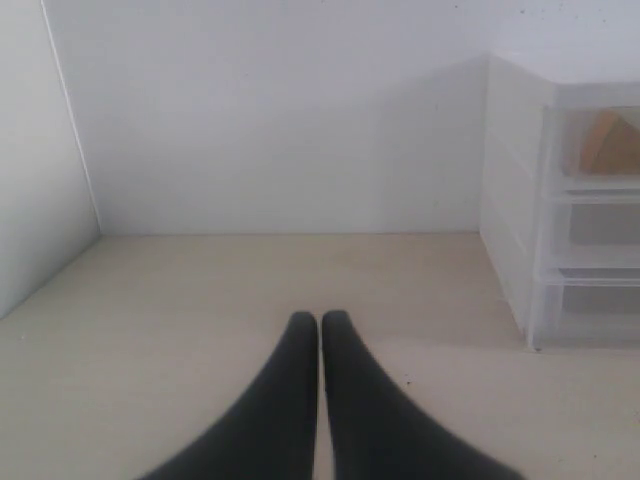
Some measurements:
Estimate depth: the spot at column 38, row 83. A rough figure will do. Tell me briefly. Somewhere near 62 centimetres.
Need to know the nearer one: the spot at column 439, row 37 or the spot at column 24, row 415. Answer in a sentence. The spot at column 24, row 415 is the nearer one.
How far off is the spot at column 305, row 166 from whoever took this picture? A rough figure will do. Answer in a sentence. I'd estimate 66 centimetres.
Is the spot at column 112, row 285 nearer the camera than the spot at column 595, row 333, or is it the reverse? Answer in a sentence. The spot at column 595, row 333 is closer to the camera.
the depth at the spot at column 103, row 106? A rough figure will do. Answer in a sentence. The depth is 67 centimetres.
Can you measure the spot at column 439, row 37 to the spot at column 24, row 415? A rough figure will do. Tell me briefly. 56 centimetres or so.
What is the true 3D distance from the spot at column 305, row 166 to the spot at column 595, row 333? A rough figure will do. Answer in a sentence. They're about 38 centimetres apart.
